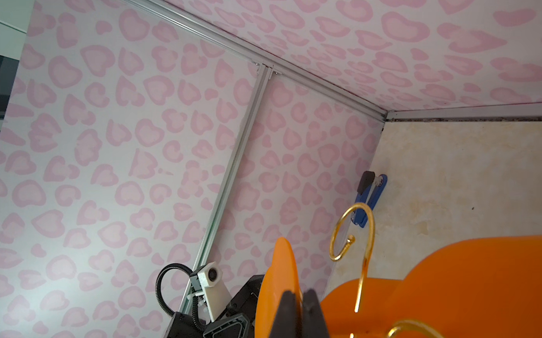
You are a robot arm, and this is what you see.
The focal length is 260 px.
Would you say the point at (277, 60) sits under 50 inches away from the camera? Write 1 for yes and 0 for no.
1
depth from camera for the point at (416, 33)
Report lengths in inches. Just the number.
14.2
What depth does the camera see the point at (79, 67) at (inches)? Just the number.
27.3
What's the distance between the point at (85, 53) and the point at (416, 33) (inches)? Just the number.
29.8
